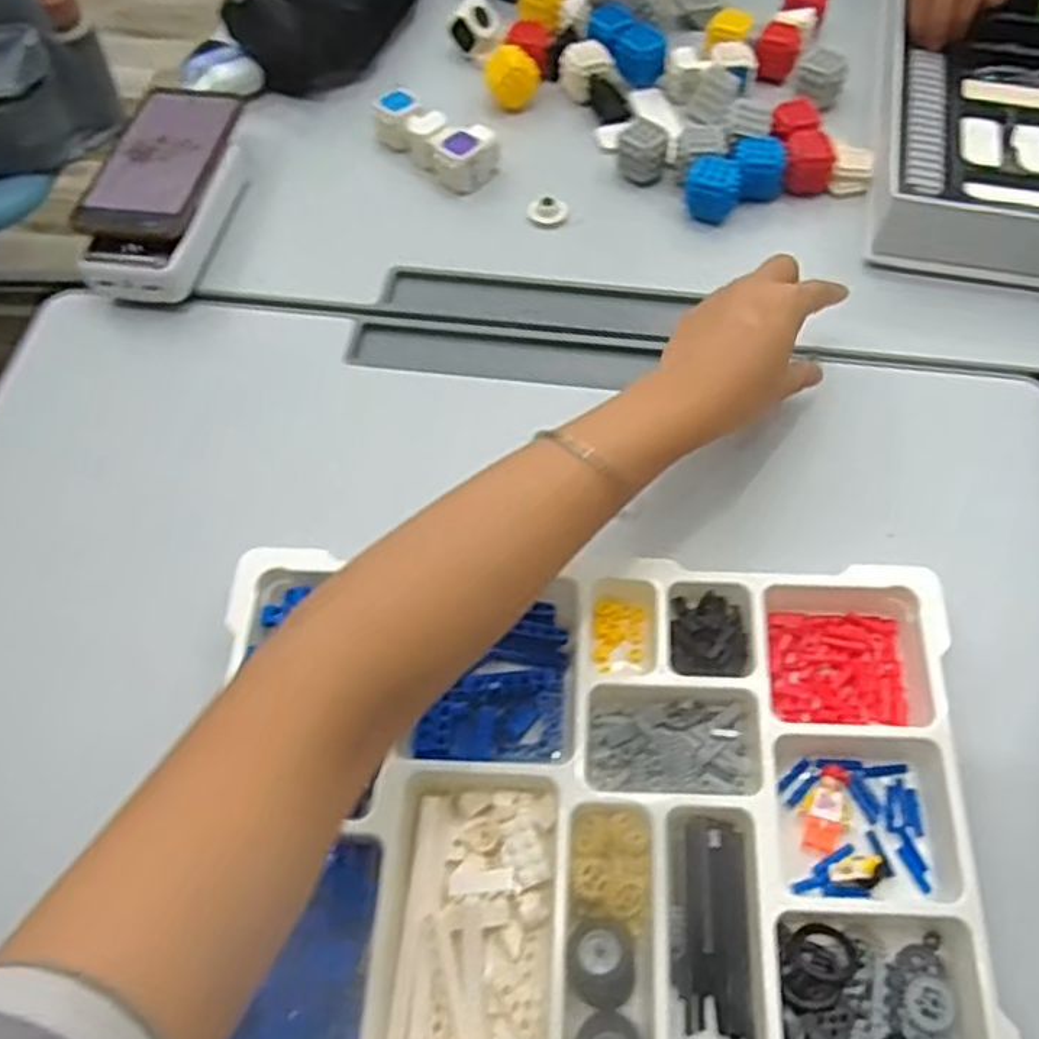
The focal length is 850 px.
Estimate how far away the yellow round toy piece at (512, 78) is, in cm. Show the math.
Opposite edges: (512, 43), (512, 113)
Actual span ≈ 5.7 cm
Apparent span = 113 − 43 = 70 px
Depth = focal length × actual span ÷ apparent span = 850 × 5.7 ÷ 70 = 69.2 cm
